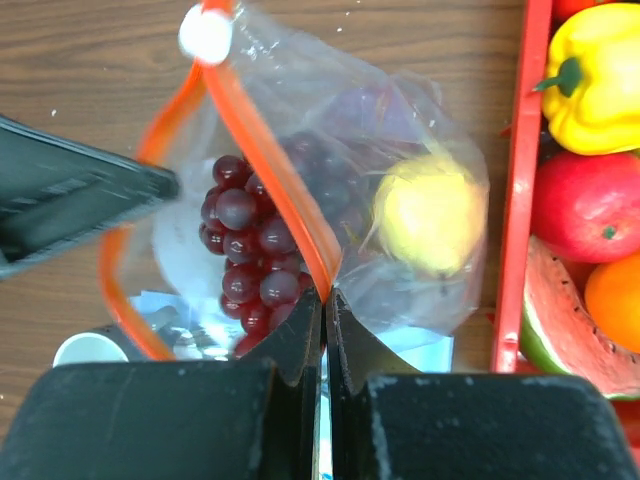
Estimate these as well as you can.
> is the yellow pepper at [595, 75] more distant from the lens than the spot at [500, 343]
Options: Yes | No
No
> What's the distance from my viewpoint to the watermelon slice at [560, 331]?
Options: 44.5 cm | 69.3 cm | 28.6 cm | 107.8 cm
28.6 cm
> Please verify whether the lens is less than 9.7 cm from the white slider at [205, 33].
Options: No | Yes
No
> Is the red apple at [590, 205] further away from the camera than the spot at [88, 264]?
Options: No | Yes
No
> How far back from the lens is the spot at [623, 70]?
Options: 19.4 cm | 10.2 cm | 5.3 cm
19.4 cm
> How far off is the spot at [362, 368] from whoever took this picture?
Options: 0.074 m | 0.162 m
0.074 m
